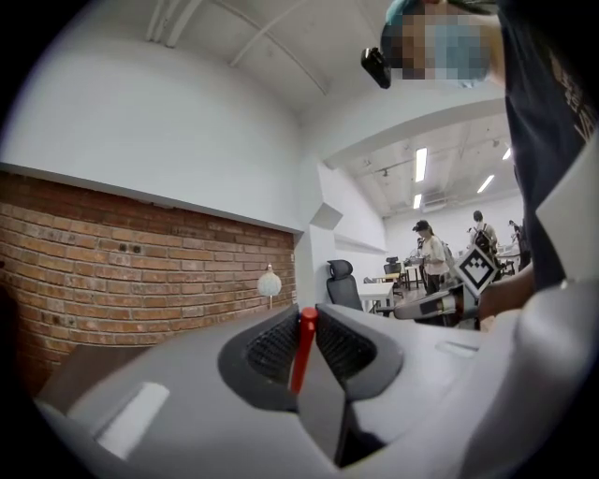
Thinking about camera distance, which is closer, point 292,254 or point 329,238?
point 292,254

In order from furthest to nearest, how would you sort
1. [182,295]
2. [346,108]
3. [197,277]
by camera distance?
[346,108]
[197,277]
[182,295]

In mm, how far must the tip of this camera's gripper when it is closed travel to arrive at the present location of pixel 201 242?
789

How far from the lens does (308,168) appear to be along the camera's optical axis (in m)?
1.238

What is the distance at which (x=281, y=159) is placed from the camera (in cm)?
114.0

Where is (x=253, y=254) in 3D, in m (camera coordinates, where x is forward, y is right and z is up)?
(0.918, -0.323, -0.124)

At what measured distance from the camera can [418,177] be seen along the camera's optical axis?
2.540m

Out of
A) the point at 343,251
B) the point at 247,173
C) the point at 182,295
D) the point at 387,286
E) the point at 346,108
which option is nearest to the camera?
the point at 182,295

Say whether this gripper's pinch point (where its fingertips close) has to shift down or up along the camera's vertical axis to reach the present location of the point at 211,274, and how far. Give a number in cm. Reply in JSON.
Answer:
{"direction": "down", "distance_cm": 15.5}

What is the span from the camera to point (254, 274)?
0.892 m

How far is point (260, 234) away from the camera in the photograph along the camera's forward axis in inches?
39.34

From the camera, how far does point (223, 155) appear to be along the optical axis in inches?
28.19

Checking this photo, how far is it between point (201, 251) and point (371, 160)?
10.324 ft

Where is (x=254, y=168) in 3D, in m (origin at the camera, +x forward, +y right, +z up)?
(0.888, -0.322, 0.467)

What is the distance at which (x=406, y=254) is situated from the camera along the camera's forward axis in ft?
14.085

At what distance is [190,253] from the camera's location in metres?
0.620

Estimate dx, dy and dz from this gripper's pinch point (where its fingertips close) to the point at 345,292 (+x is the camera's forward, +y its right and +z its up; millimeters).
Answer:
(984, 365, -411)

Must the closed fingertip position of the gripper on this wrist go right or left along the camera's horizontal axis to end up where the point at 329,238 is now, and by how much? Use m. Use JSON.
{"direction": "right", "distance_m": 0.279}

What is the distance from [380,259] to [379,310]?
3561 mm

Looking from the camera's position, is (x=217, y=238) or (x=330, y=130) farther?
(x=330, y=130)

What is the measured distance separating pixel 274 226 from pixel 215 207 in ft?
1.419

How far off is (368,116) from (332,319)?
1592 mm

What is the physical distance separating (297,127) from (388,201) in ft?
12.963

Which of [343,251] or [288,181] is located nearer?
[288,181]

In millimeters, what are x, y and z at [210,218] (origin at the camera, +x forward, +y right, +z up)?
(734, -529, 106)

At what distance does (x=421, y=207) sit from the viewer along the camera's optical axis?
4.193m

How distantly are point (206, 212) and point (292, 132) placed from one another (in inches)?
53.27
